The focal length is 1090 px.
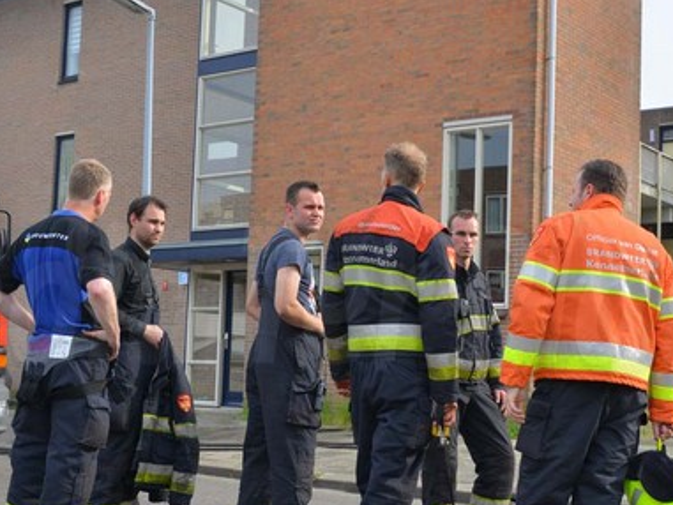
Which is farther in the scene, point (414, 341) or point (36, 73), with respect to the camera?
point (36, 73)

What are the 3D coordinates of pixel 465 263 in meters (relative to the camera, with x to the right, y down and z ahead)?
(0.79, 0.07, 6.67)

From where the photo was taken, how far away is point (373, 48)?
1769cm

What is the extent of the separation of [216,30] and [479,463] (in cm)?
1789

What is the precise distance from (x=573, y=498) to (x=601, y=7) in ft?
45.9

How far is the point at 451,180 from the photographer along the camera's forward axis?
54.7 ft

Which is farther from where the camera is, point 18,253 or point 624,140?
point 624,140

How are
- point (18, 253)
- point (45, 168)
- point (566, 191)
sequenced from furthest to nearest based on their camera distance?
point (45, 168)
point (566, 191)
point (18, 253)

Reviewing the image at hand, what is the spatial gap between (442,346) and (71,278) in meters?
2.04

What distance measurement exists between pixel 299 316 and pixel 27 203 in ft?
74.0

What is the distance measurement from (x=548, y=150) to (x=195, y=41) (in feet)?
33.2

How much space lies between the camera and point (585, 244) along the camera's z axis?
4.73 metres

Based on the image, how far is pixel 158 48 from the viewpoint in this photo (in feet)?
79.1

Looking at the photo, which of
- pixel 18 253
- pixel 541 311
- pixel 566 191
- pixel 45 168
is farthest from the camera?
pixel 45 168

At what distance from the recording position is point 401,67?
56.9 ft

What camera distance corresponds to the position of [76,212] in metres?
5.85

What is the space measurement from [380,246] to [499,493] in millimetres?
2010

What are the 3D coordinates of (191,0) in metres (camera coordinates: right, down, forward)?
(-3.11, -5.41, 23.76)

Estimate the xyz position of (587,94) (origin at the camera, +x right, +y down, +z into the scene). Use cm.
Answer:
(389, -245, 1691)

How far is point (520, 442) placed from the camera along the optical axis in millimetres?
4683

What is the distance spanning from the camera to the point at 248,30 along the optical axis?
22.3m

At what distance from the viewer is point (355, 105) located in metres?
17.8

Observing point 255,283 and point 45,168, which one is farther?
point 45,168
